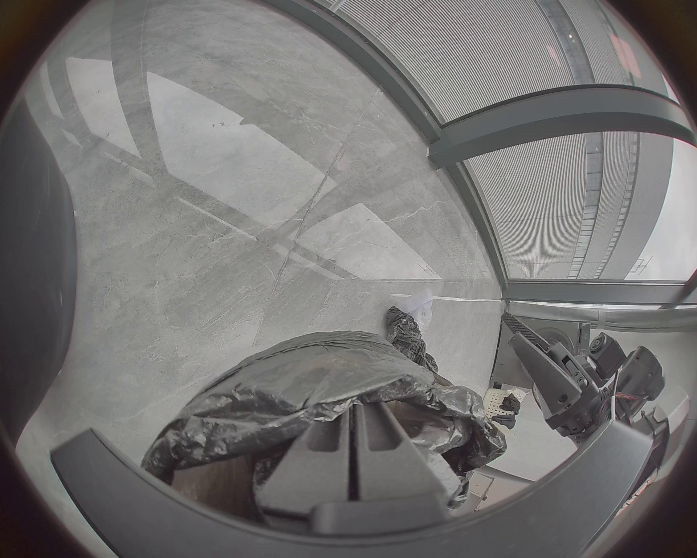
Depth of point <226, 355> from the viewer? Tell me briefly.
About 21.2 centimeters from the camera.
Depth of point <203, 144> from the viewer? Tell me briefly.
About 17.8 centimeters from the camera.
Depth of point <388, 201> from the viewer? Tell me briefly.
About 40.3 centimeters from the camera.
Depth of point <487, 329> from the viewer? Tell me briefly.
About 102.9 centimeters from the camera.
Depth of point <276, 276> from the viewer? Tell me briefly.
About 25.6 centimeters from the camera.
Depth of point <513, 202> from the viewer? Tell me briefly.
About 67.5 centimeters from the camera.
